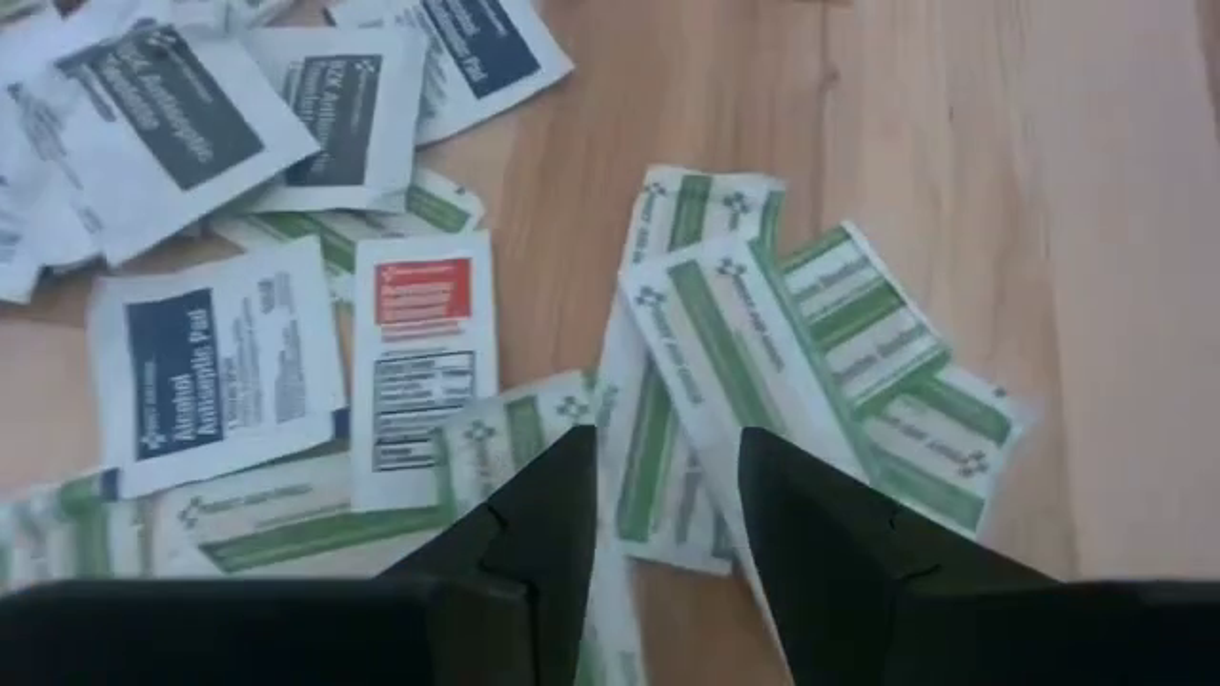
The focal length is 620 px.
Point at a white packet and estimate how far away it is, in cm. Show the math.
Location: (214, 343)
Endpoints: (96, 392), (337, 343)
Span in the image = sqrt((337 - 96)^2 + (392 - 343)^2) = 246 px
True span ≈ 5.3 cm
Distance = focal length * true span / span in the image = 620 * 5.3 / 246 = 13.4 cm
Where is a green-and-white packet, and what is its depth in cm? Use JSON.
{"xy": [696, 206], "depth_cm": 14.6}
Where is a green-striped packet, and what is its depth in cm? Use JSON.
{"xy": [492, 437], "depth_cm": 13.0}
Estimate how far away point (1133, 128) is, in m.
0.154
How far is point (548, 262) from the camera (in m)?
0.144
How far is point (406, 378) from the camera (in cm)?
13.4
